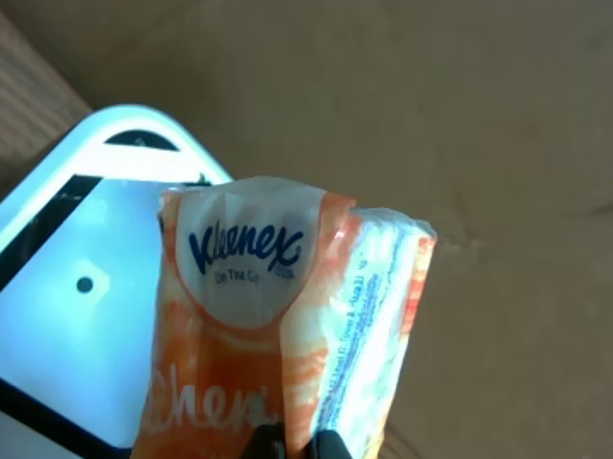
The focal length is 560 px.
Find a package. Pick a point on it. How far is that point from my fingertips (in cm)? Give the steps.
Where the fingertips would meet: at (302, 456), depth: about 9.5 cm
Package: at (292, 267), depth: about 9.0 cm
Ahead = object depth - fingertip depth = 9.0 - 9.5 = -0.5 cm
Right of the fingertips: about -0.2 cm
Down from the fingertips: about -3.3 cm
Total distance = sqrt(ahead^2 + right^2 + down^2) = sqrt((-0.5)^2 + (-0.2)^2 + (-3.3)^2) = 3.3 cm
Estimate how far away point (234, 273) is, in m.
0.10
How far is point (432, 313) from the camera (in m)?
0.29
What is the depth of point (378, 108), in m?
0.21
